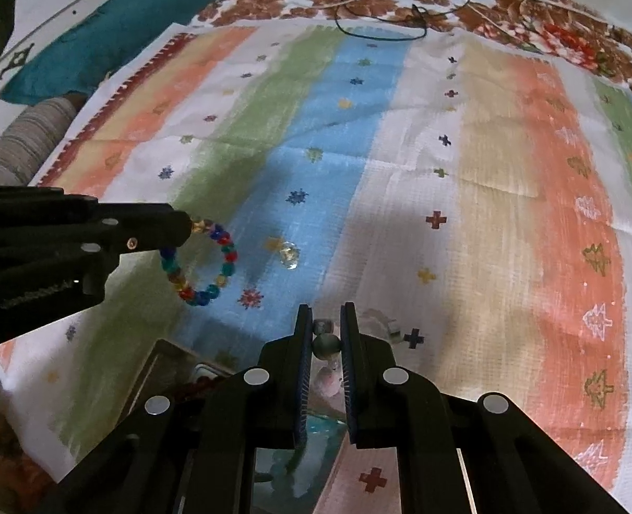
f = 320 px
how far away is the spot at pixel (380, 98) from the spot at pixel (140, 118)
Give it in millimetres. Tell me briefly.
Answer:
Roughly 400 mm.
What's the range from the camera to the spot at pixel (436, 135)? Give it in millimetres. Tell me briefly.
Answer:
About 339 mm.
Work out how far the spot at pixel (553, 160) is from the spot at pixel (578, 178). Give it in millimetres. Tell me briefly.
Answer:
Approximately 40 mm.
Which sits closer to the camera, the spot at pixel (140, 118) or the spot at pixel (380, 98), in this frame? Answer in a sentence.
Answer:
I'd say the spot at pixel (380, 98).
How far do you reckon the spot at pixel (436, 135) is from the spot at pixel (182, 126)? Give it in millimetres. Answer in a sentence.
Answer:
It comes to 355 mm.
